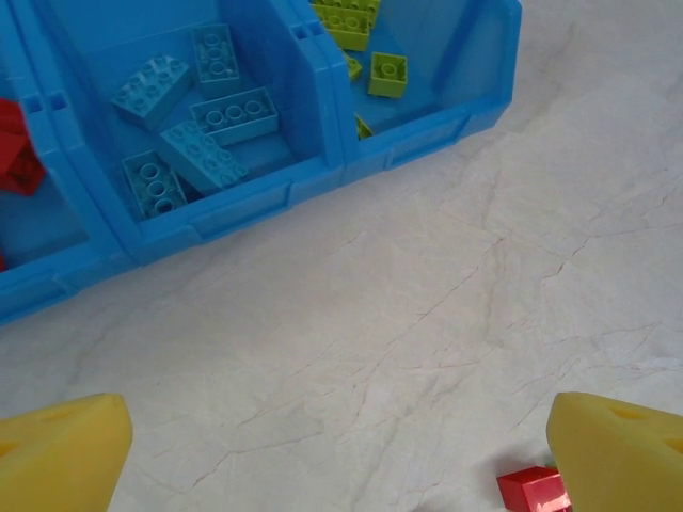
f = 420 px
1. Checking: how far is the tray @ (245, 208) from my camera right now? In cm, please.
The camera is 28.3 centimetres from the tray @ (245, 208).
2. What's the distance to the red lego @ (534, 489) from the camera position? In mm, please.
It's about 252 millimetres away.
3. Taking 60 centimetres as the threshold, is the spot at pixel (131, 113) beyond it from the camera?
No
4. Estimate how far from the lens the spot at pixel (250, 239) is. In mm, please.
It's about 322 millimetres away.
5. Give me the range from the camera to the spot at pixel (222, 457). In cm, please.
Roughly 26.5 centimetres from the viewpoint.
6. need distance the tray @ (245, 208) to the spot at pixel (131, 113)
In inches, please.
It comes to 5.4 inches.
